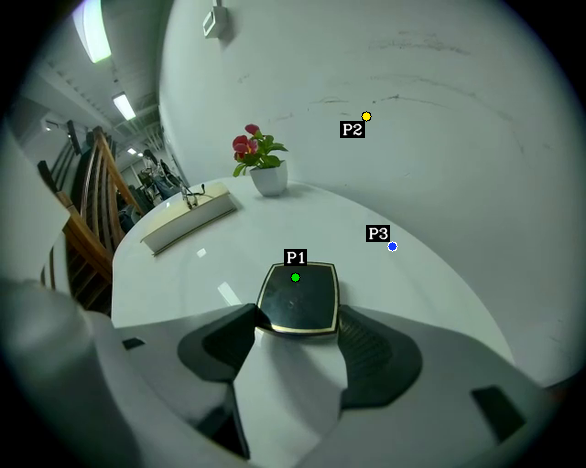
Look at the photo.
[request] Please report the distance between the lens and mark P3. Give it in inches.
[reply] About 6.4 inches
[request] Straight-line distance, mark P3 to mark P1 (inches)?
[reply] About 5.7 inches
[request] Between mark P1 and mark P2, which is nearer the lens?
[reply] Mark P1
